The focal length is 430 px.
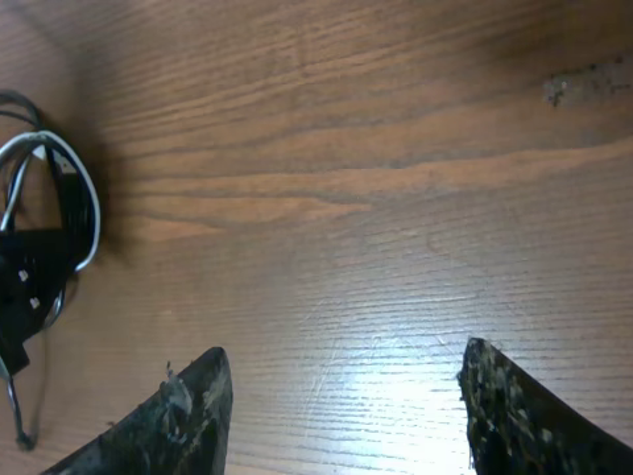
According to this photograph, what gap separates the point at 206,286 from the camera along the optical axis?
29.8 centimetres

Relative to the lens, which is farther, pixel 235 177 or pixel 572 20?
pixel 235 177

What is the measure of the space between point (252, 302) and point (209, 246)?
4.9 centimetres

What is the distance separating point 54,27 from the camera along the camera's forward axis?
33.4 cm

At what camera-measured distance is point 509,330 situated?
225 mm

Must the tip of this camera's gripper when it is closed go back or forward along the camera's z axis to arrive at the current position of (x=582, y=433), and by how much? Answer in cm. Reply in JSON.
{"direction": "back", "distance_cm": 3.7}

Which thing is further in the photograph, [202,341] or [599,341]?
[202,341]

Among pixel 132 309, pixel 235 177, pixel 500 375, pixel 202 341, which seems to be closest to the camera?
pixel 500 375

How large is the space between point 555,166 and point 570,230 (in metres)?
0.033

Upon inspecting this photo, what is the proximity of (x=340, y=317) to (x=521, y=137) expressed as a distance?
0.143m

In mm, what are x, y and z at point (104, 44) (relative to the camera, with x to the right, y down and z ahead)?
(-154, -141, 316)

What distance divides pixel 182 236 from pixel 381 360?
0.159 m

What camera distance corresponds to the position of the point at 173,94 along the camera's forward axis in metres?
0.296

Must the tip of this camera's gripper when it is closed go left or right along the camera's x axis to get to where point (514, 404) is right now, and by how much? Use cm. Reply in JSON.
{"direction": "right", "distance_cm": 3.0}

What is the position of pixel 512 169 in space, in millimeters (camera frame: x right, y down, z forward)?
(102, -35, 218)

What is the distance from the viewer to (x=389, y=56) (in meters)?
0.238

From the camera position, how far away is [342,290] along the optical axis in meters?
0.260

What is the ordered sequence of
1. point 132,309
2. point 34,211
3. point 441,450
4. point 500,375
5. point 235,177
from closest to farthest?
point 500,375
point 441,450
point 235,177
point 132,309
point 34,211

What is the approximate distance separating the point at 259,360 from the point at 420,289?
119 mm

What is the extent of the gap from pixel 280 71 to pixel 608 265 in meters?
0.212

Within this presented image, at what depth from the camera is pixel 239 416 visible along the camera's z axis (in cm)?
29.7

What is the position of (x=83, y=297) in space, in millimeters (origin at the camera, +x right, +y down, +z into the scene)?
(-183, 47, 345)

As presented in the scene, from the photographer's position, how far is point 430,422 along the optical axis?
0.806 feet

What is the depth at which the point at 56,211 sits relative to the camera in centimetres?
34.8

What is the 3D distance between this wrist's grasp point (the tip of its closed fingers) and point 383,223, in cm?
16.2

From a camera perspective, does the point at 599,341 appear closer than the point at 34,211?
Yes

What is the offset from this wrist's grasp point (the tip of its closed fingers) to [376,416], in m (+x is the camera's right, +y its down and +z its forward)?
(0.032, 0.074, 0.163)
